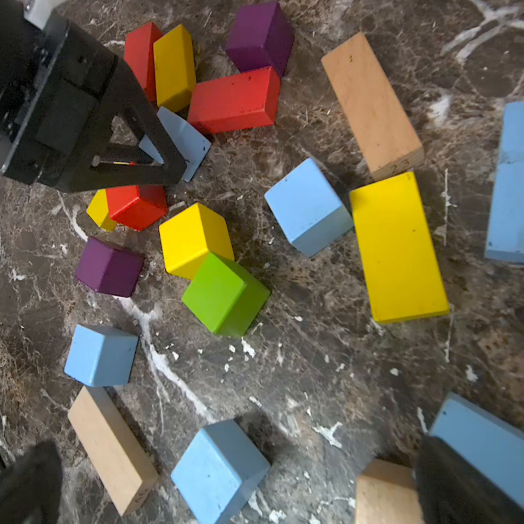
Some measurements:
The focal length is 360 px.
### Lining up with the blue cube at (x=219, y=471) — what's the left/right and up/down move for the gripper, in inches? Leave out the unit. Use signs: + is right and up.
(0, -3)

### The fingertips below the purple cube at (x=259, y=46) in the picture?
yes

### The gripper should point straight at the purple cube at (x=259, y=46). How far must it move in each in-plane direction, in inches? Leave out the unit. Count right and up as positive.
(0, 4)

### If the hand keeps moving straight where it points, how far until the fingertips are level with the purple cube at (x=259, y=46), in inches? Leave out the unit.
7

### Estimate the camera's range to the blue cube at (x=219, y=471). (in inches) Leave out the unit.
7

